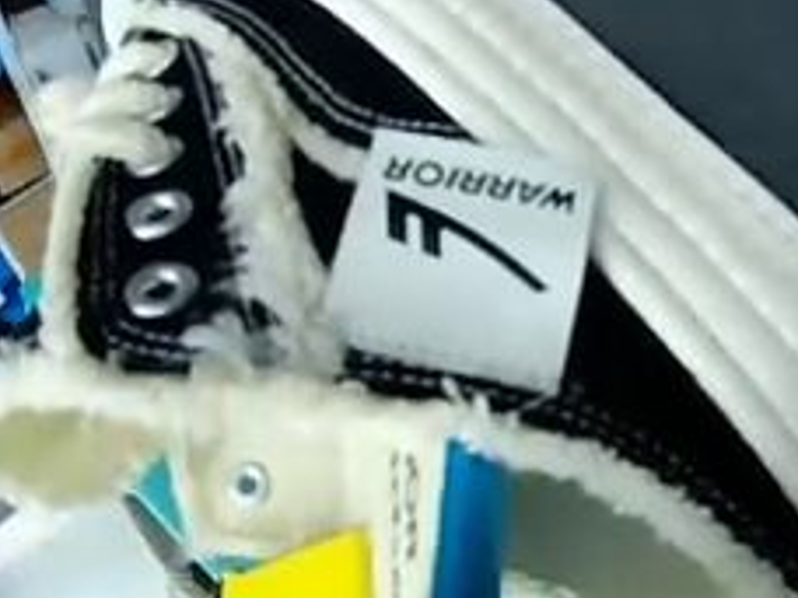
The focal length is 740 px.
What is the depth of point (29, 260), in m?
2.123
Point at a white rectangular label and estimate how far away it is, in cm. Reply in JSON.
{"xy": [463, 253], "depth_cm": 10.2}
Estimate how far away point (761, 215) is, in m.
0.102
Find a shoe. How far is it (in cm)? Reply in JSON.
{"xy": [743, 477], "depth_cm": 9.1}
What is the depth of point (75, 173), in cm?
12.3
